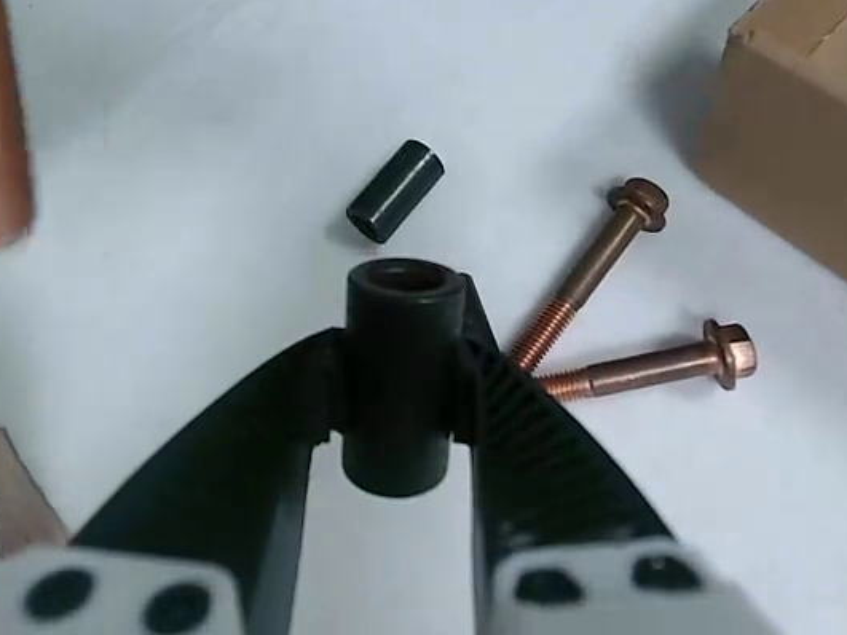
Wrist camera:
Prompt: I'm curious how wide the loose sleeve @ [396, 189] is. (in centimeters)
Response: 1.7cm.

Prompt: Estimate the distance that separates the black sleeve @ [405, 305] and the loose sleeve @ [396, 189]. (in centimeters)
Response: 12.5cm.

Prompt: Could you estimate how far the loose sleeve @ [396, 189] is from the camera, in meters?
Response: 0.240m.

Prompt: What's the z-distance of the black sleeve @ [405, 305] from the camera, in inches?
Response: 4.7in.

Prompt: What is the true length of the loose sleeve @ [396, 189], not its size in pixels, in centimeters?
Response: 3.8cm.

